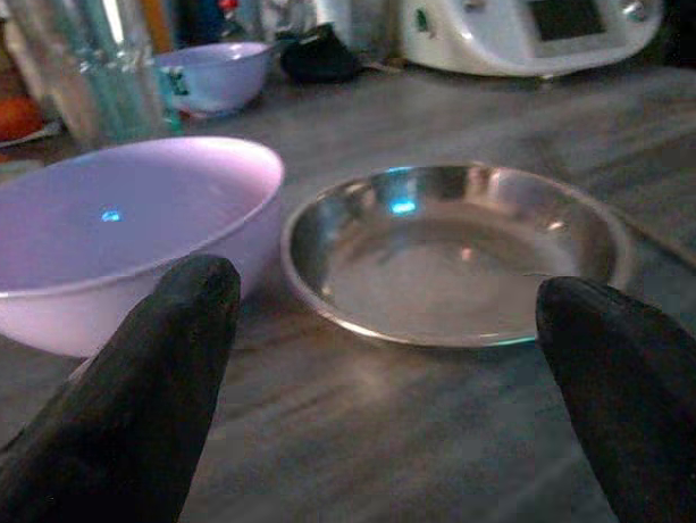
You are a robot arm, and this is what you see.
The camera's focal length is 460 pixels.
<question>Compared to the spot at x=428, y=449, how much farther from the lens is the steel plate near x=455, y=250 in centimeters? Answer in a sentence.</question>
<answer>It's 9.2 centimeters deeper.</answer>
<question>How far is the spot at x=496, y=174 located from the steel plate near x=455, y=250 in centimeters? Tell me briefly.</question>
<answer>Roughly 5.5 centimeters in a straight line.</answer>
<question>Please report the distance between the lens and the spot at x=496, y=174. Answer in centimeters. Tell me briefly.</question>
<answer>26.2 centimeters or so.</answer>
